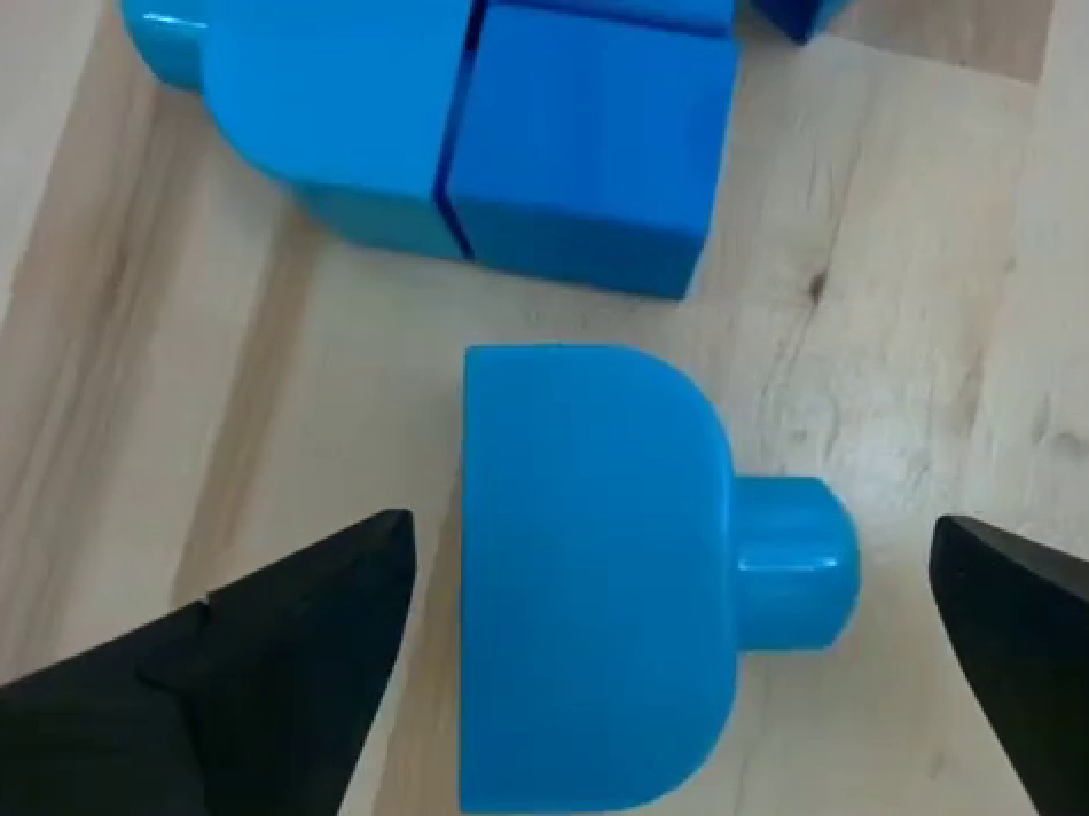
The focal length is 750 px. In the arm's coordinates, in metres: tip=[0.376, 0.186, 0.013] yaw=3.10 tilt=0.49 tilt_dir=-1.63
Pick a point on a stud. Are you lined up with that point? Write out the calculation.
Stud: at (590, 581)
Spot straight below the gripper: (679, 544)
Gap right in the image ≈ -0.013 m
Gap up in the image ≈ -0.005 m
Image right, in the arm's axes = (cos(yaw), sin(yaw)) = (cos(3.10), sin(3.10)) = (-0.999, 0.042)
Image up, in the arm's axes = (-sin(yaw), cos(yaw)) = (-0.042, -0.999)
Move = gap right * image right + gap up * image up = -0.013 * (-0.999, 0.042) + (-0.005) * (-0.042, -0.999) = (0.013, 0.004) m
Target = tip + move = (0.376, 0.186) + (0.013, 0.004) = (0.389, 0.190) m
Distance to move = sqrt(0.013^2 + 0.004^2) = 0.014 m
Lined up (within 0.02 m)? 0.014 < 0.02, so yes
